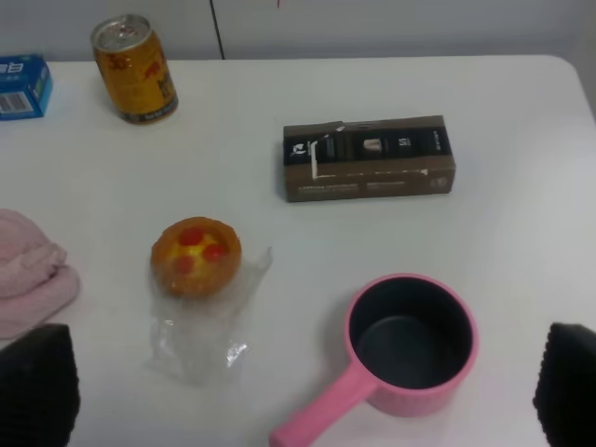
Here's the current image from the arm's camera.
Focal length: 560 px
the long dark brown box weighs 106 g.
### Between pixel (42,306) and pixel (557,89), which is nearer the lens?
pixel (42,306)

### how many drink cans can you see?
there is one drink can.

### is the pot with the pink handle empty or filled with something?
the pot is empty.

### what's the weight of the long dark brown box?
106 g

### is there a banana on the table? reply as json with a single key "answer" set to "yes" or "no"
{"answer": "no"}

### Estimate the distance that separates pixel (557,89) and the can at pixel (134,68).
39.9 cm

